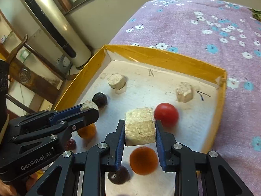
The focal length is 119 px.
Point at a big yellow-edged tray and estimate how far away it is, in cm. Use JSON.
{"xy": [220, 87], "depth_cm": 13.3}
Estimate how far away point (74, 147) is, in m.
0.170
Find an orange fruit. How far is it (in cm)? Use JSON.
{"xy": [143, 160], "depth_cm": 11.3}
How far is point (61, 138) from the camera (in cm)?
8.2
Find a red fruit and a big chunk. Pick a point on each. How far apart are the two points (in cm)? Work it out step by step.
Red fruit: at (166, 114), depth ≈ 13.6 cm
Big chunk: at (140, 125), depth ≈ 9.8 cm
Offset across the image ≈ 3.1 cm
Depth offset = 13.6 − 9.8 = 3.8 cm
Straight-line distance = √(offset across the image² + depth offset²) = √(3.1² + 3.8²) = 4.9 cm
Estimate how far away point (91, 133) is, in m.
0.163
